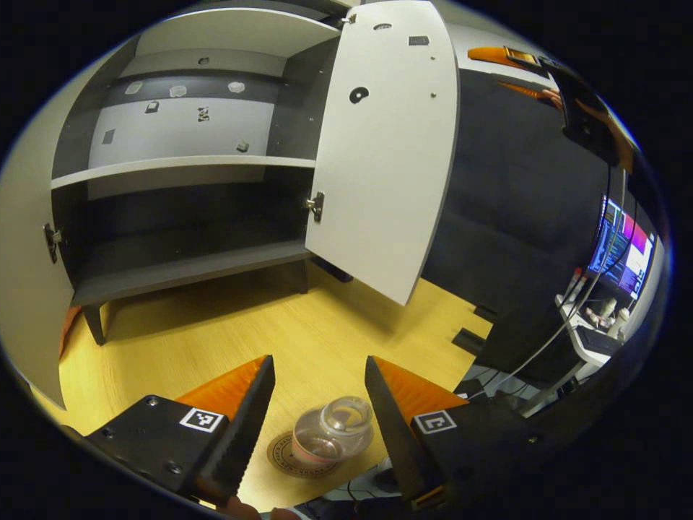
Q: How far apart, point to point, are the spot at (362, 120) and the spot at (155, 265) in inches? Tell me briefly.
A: The actual distance between the spot at (362, 120) and the spot at (155, 265) is close to 16.4in.
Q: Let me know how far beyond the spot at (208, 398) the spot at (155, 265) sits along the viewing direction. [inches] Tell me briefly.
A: The spot at (155, 265) sits deeper in the scene than the spot at (208, 398), by 8.1in.
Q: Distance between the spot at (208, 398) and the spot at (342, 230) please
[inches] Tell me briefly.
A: The estimated distance from the spot at (342, 230) to the spot at (208, 398) is 12.6in.
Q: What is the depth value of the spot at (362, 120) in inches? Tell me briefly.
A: The spot at (362, 120) has a depth from the camera of 11.6in.
